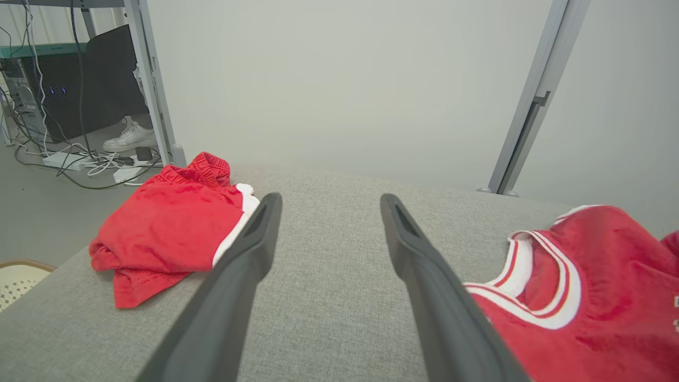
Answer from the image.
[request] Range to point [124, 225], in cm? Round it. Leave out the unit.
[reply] 25
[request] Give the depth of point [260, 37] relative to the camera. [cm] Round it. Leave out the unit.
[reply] 66
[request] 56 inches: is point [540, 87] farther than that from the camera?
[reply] No.
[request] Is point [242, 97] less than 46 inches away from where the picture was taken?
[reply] Yes.
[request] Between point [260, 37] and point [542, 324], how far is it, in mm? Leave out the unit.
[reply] 764
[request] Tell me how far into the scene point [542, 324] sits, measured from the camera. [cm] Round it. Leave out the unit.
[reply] 20
